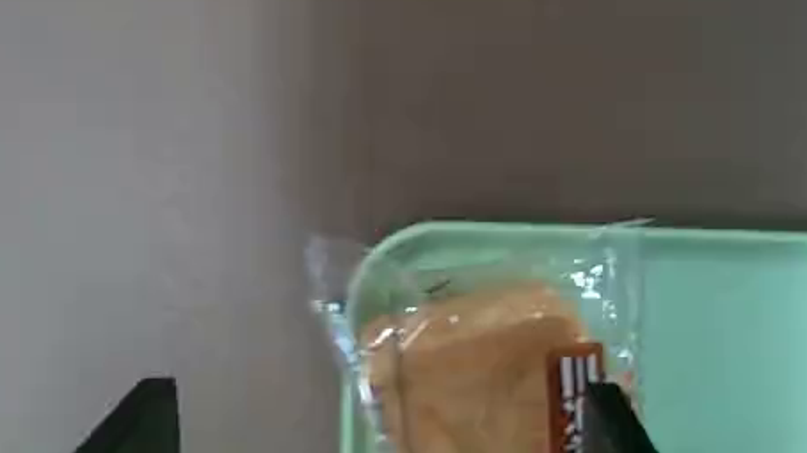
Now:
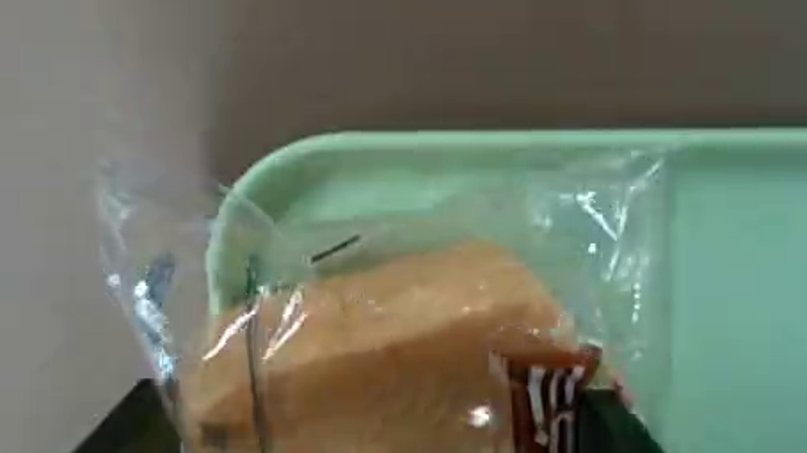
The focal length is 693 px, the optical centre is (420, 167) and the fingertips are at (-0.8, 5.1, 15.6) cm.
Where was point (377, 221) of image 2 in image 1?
[461, 271]
